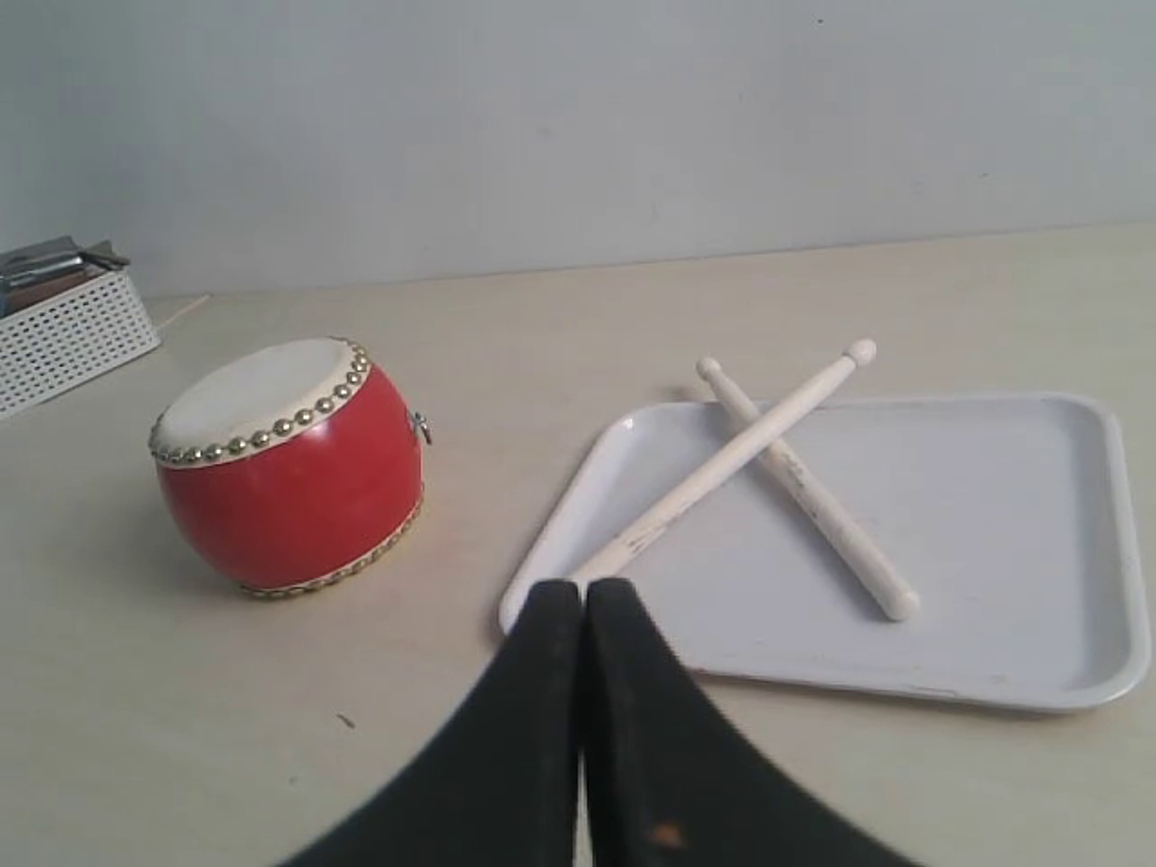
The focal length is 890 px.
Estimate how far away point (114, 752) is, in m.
0.427
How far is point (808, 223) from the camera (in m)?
0.676
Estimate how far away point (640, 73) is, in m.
0.660
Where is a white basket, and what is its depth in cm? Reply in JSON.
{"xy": [69, 338], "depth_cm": 89.0}
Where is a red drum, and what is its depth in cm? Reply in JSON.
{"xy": [286, 456], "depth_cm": 43.9}
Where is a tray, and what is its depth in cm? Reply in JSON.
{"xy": [994, 495], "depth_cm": 40.8}
